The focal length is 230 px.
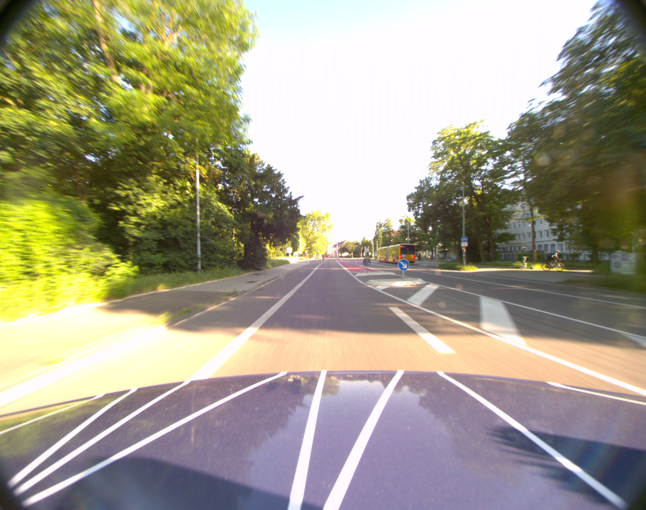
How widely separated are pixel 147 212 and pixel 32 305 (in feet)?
21.7

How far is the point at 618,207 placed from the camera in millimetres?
9846

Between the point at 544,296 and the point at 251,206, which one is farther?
the point at 251,206

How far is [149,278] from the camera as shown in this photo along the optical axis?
11061 mm

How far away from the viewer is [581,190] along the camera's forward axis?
27.6 ft

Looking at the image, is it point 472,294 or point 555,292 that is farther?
point 555,292

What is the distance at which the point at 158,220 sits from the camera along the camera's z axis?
12901mm

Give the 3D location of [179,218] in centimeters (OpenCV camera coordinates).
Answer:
(-768, -209, 1205)

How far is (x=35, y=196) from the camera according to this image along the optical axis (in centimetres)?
855

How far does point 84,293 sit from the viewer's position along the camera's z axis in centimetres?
661

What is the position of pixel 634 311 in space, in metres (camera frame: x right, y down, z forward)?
(8.58, 1.48, 6.28)

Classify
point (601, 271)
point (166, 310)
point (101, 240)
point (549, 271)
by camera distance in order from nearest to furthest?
point (166, 310)
point (101, 240)
point (601, 271)
point (549, 271)

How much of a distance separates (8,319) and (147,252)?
287 inches

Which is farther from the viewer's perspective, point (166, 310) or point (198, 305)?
point (198, 305)

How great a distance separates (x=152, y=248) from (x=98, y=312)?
516cm

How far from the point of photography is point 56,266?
7514 mm

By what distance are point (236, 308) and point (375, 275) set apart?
1102cm

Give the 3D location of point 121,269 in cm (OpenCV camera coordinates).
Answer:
(-1002, 60, 1123)

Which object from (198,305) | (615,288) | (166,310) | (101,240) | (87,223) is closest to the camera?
(166,310)

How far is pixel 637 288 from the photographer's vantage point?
8.64 metres

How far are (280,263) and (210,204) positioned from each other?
22.1 metres

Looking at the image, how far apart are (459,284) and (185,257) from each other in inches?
583

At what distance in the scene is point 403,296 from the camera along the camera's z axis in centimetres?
862
